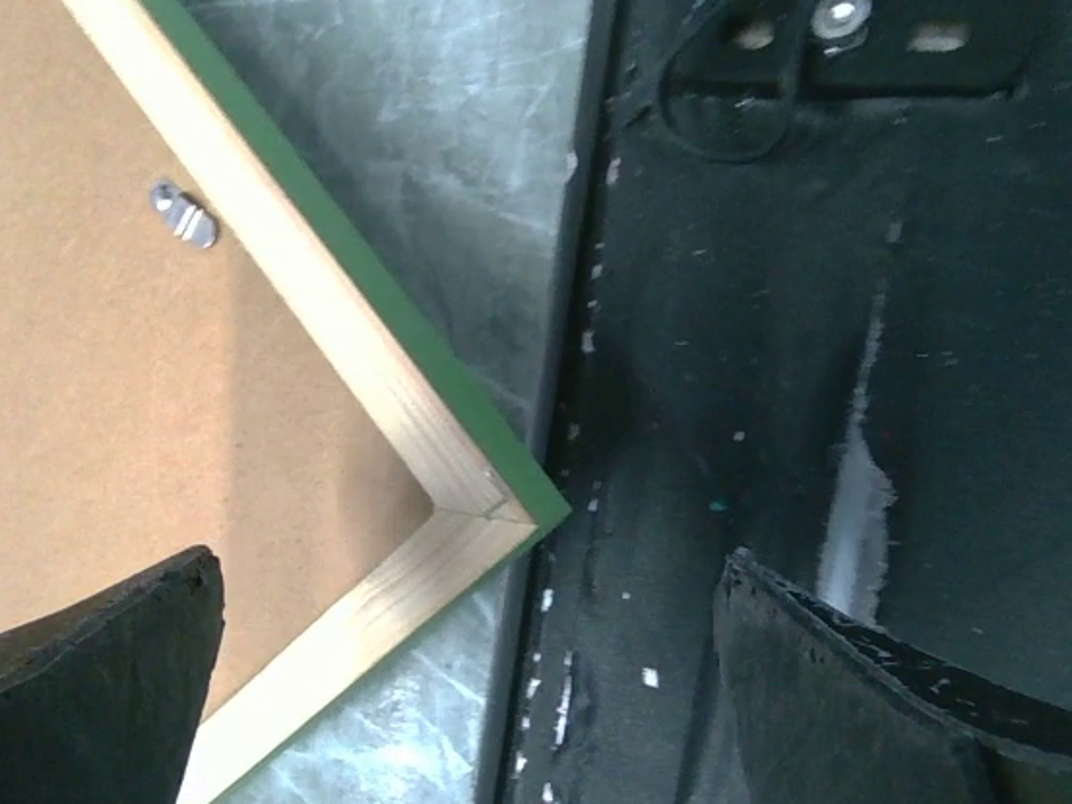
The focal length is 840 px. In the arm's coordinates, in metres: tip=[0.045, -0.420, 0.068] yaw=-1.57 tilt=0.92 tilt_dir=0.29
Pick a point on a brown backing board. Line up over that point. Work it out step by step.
Brown backing board: pixel (16, 396)
Going straight down, the gripper lands at: (490, 561)
Gap right in the image ≈ -0.144 m
Gap up in the image ≈ 0.035 m
Image right, in the arm's axes = (cos(yaw), sin(yaw)) = (cos(-1.57), sin(-1.57)) = (0.001, -1.000)
Image up, in the arm's axes = (-sin(yaw), cos(yaw)) = (1.000, 0.001)
Move = gap right × image right + gap up × image up = -0.144 × (0.001, -1.000) + 0.035 × (1.000, 0.001) = (0.035, 0.144) m
Target = tip + move = (0.045, -0.420) + (0.035, 0.144) = (0.080, -0.276) m
Length of the move = √(0.035² + 0.144²) = 0.148 m
Already lined up (within 0.02 m)? 0.148 ≥ 0.02, so no
